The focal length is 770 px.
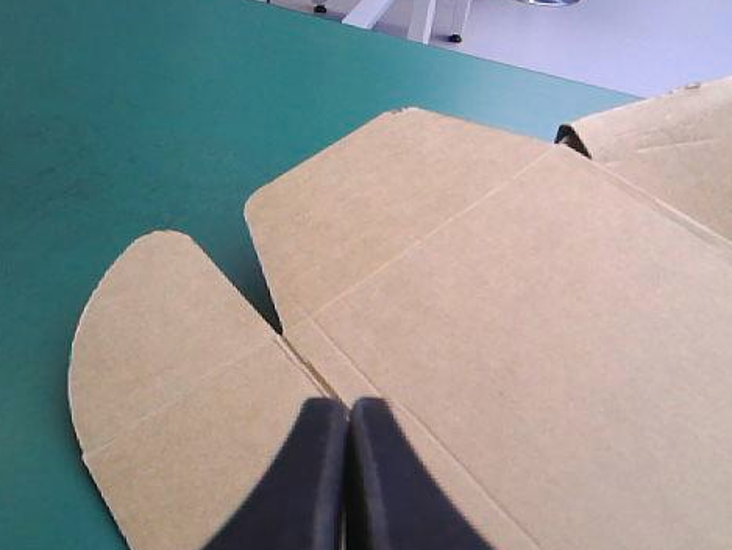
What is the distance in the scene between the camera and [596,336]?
0.339 m

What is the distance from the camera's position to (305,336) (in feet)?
1.230

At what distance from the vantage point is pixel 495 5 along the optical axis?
2.952 metres

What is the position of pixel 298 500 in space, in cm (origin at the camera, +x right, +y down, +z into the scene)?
(-0.8, 2.5, 8.8)

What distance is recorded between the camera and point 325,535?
0.268 feet

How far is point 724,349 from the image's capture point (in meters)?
0.324

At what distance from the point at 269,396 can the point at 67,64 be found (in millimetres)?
394

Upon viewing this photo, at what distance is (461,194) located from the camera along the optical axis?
0.411 metres

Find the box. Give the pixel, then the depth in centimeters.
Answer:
(542, 364), 33.6 centimeters

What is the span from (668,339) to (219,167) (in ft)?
1.036

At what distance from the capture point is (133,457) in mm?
324

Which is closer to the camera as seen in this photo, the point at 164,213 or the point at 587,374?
the point at 587,374

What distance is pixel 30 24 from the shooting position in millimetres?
671

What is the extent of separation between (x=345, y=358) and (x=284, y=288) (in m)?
0.057

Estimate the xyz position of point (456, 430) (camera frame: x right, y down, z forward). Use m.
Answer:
(0.038, 0.065, 0.326)

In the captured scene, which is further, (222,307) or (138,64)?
(138,64)

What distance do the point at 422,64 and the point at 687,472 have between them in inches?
19.90

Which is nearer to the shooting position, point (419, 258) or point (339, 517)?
point (339, 517)
